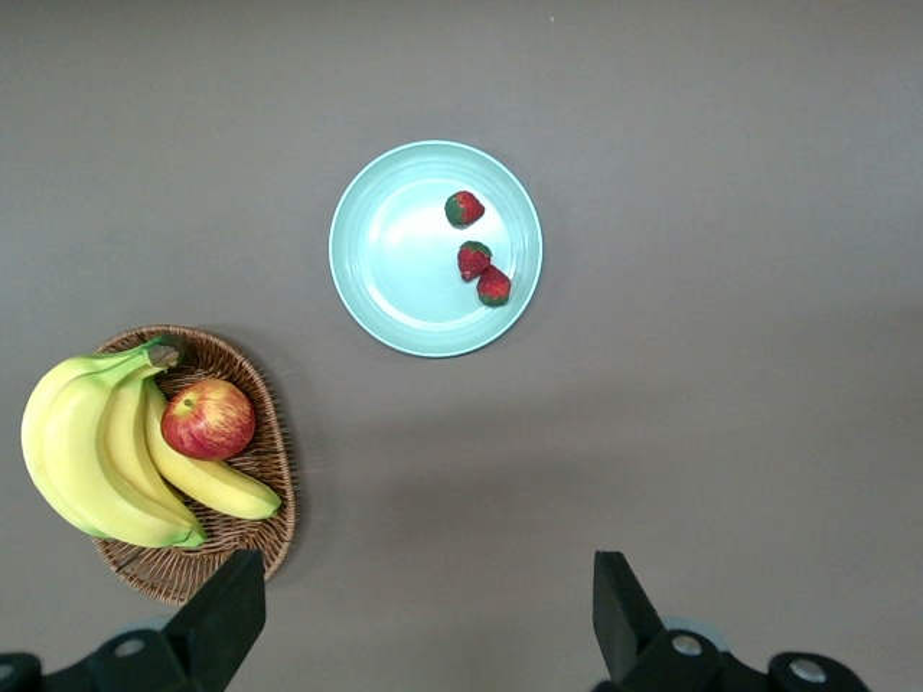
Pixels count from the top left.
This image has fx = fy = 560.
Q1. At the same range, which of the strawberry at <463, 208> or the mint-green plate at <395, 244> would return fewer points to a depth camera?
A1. The strawberry.

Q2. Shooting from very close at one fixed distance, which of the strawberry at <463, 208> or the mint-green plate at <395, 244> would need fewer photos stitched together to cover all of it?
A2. The strawberry.

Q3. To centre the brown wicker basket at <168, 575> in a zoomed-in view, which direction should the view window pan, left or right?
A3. Left.

